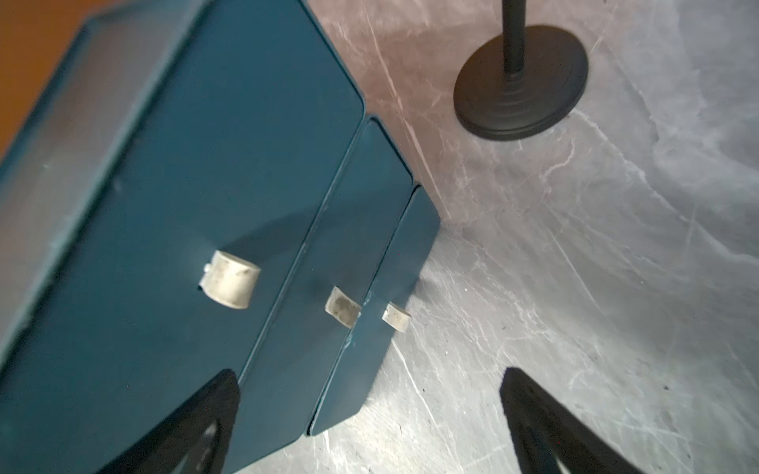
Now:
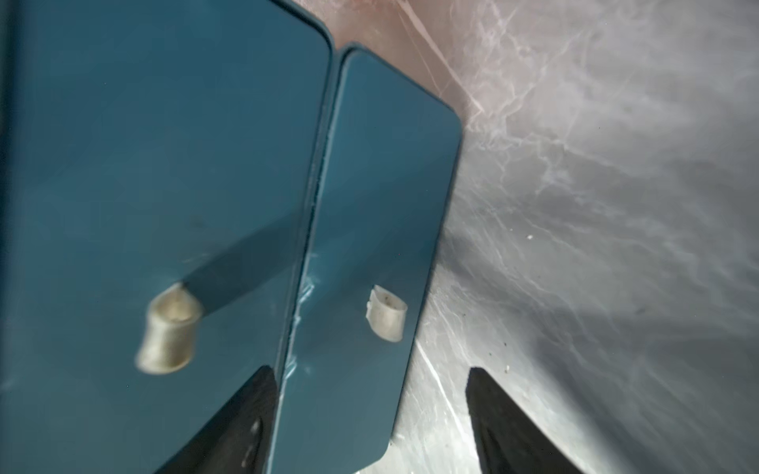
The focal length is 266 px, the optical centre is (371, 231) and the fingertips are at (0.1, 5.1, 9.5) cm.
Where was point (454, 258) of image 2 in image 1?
[424, 292]
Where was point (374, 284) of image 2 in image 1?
[388, 300]
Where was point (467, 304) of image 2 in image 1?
[428, 318]
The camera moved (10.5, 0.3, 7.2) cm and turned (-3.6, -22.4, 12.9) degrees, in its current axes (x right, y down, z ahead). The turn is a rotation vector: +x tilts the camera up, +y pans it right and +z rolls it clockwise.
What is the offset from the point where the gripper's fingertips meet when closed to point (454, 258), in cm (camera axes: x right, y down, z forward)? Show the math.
Match in image 1: (424, 292)
Lens distortion: small
Corrected for the turn = (424, 292) rotated by (3.6, 22.4, -12.9) degrees = (559, 255)
Shift in x = 559 - 454 = 105 px
Pixels from centre = 559 - 371 = 188 px
Depth = (focal length * move right - pixels from centre * move ahead) / shift = (266 * 10.5 - 188 * 7.2) / 105 = (2793 - 1353.6) / 105 = 1439.4 / 105 = 13.7 cm
Right of the camera = (x - centre x) * depth / focal length = (454 - 371) * 13.7 / 266 = 4.3 cm
Down from the camera = (y - centre y) * depth / focal length = (258 - 231) * 13.7 / 266 = 1.4 cm
From the fingertips = (right, down, depth) - fingertips = (4.3, 1.4, 13.7) - (0.1, 5.1, 9.5) = (4.2, -3.7, 4.2) cm
Is that point where the fingertips would close? no
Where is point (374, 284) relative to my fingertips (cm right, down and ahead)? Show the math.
Match in image 1: (388, 300)
Lens distortion: small
Corrected for the turn = (388, 300) rotated by (3.6, 22.4, -12.9) degrees = (515, 271)
Shift in x = 515 - 374 = 141 px
Pixels from centre = 515 - 371 = 144 px
Depth = (focal length * move right - pixels from centre * move ahead) / shift = (266 * 10.5 - 144 * 7.2) / 141 = (2793 - 1036.8) / 141 = 1756.2 / 141 = 12.5 cm
Right of the camera ~ 0.2 cm
Down from the camera ~ 2.3 cm
From the fingertips = (right, down, depth) - fingertips = (0.2, 2.3, 12.5) - (0.1, 5.1, 9.5) = (0.1, -2.8, 3.0) cm
Is that point where the fingertips would close? no
